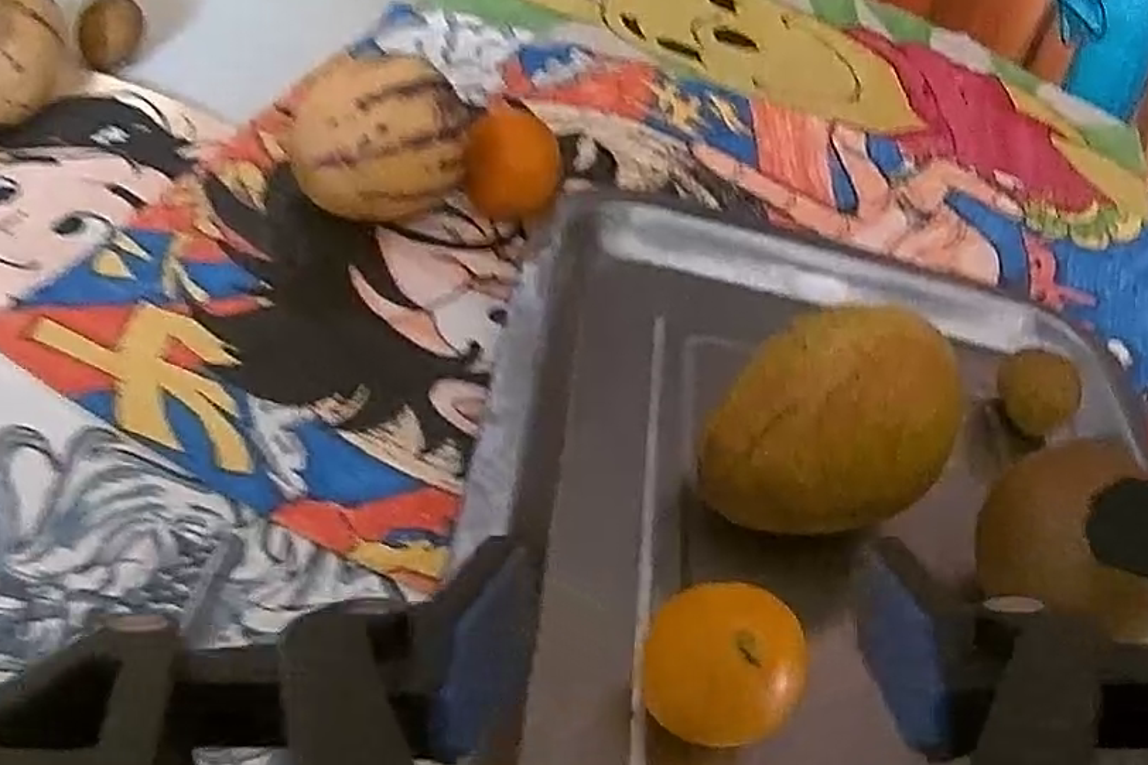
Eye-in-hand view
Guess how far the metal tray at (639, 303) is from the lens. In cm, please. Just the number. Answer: 30.7
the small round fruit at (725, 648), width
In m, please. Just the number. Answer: 0.030
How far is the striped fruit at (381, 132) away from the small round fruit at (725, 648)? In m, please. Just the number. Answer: 0.165
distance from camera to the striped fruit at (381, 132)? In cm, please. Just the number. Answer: 26.9
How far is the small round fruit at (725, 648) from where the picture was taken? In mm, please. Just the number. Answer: 183
